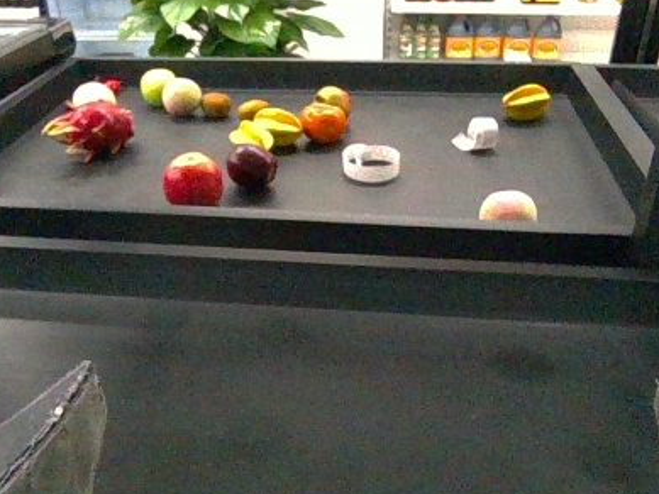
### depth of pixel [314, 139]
129.0 cm

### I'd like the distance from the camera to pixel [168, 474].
63.6 cm

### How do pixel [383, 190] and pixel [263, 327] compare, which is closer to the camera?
pixel [263, 327]

